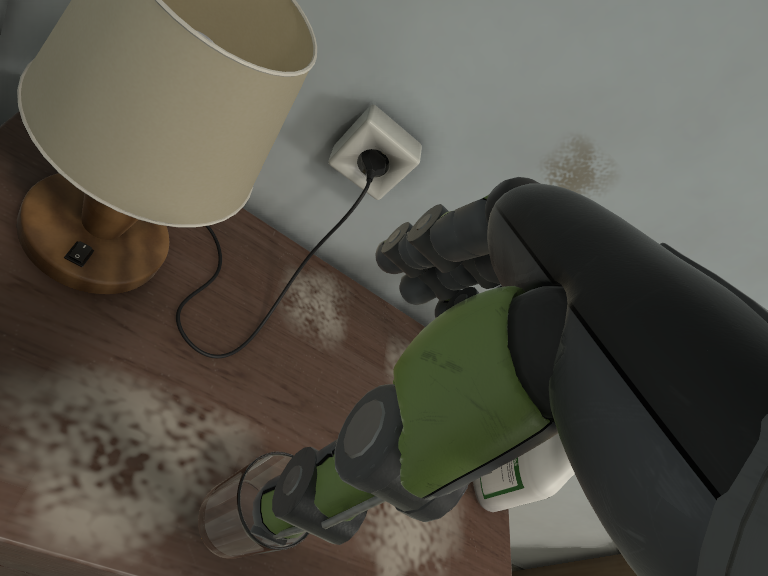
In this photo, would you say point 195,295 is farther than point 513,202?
Yes

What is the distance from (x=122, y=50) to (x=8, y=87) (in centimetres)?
44.1

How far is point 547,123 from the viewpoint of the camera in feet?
1.89

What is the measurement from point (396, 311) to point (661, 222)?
0.39 metres

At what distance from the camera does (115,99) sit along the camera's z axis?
330 millimetres

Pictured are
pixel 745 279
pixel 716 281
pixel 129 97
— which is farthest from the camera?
pixel 745 279

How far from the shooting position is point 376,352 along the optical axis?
738mm

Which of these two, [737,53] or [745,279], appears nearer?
[737,53]

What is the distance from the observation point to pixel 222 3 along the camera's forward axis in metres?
0.43

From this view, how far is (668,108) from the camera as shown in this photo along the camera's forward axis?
54.7cm

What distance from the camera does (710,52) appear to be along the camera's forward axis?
0.50m

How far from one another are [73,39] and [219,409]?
0.36 m

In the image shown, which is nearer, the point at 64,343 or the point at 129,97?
the point at 129,97

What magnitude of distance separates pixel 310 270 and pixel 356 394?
189 millimetres

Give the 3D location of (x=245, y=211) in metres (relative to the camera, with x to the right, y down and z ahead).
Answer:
(-0.192, -0.106, 0.702)

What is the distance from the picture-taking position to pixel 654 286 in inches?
3.01

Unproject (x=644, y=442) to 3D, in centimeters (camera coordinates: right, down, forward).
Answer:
(3.2, 1.9, 6.3)

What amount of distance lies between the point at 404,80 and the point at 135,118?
0.31 meters

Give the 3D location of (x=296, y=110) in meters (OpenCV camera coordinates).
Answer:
(-0.104, -0.210, 0.600)

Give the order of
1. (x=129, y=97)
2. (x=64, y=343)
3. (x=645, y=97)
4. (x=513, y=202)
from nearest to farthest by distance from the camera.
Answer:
(x=513, y=202) < (x=129, y=97) < (x=64, y=343) < (x=645, y=97)

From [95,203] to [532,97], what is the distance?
459 millimetres

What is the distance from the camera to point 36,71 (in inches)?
14.14

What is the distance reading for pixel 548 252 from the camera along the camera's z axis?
98 mm
